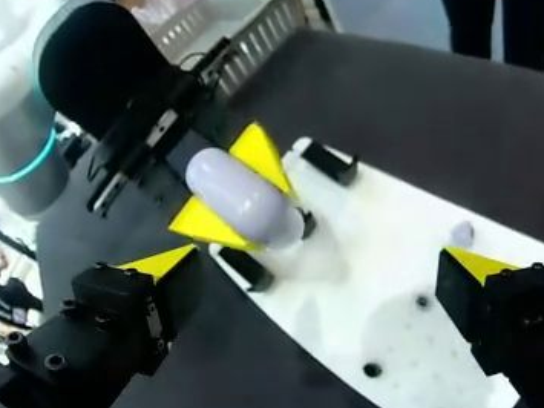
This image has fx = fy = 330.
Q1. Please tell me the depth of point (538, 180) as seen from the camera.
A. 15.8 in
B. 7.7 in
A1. B

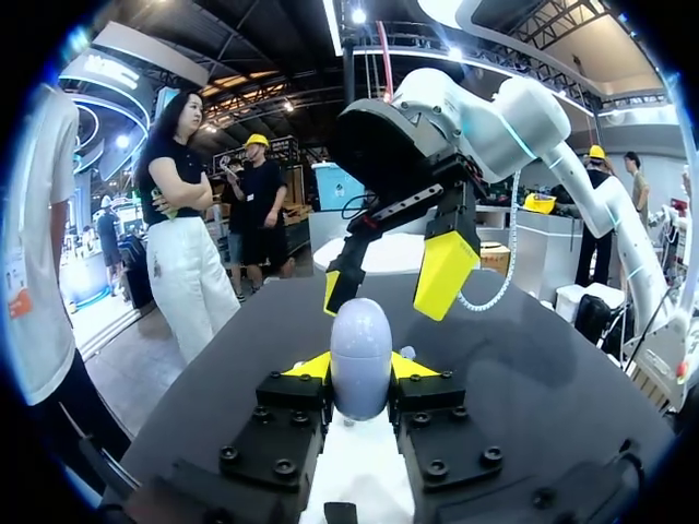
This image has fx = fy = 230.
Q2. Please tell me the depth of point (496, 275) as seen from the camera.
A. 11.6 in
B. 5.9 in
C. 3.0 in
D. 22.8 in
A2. D

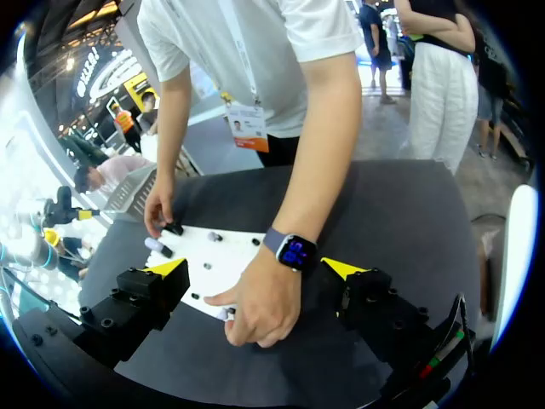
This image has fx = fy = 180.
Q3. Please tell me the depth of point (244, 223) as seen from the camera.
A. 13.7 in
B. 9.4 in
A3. A

